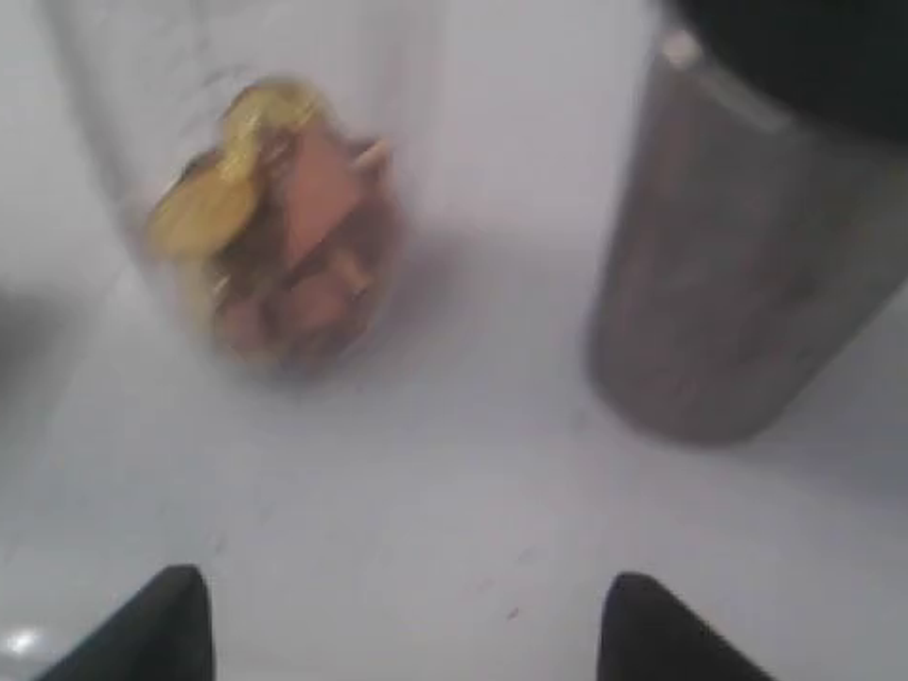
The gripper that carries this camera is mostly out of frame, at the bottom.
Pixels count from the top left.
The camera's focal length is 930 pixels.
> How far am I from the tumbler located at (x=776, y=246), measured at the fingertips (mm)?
approximately 123mm
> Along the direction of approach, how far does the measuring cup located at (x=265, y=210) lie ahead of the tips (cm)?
approximately 13.2cm
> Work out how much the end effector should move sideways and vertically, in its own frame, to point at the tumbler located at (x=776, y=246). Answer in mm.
77mm to the right; 39mm up
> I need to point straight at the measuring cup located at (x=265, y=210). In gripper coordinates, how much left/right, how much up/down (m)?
0.032m to the left; 0.040m up
